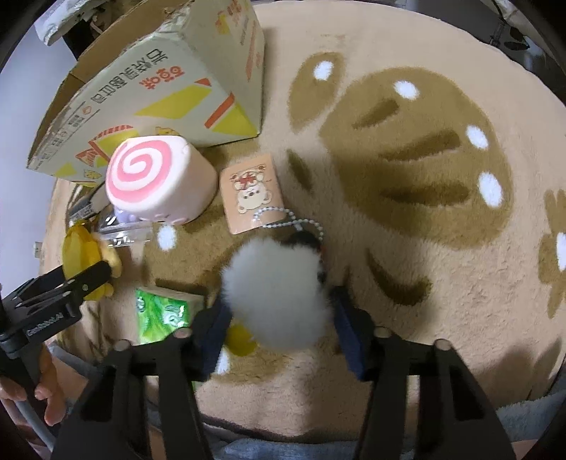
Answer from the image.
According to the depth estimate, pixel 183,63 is 2.7 inches from the camera.
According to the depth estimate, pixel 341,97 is 5.4 inches from the camera.
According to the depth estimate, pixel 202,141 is 5.7 inches from the camera.
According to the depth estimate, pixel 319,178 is 5.3 inches from the camera.
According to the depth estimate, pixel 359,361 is 2.5 inches from the camera.
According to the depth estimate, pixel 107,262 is 5.7 inches from the camera.
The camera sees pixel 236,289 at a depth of 3.8 inches.
